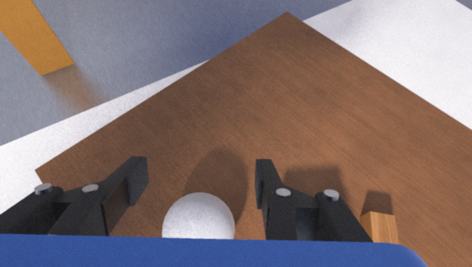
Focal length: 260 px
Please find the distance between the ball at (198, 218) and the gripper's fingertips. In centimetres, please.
12 centimetres.
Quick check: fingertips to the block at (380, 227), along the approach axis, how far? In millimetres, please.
113 millimetres.
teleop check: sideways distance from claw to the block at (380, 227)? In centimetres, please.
16 centimetres right.
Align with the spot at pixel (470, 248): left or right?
Right.
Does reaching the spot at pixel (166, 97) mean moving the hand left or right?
Left.
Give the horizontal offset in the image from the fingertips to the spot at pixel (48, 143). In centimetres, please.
22 centimetres left.
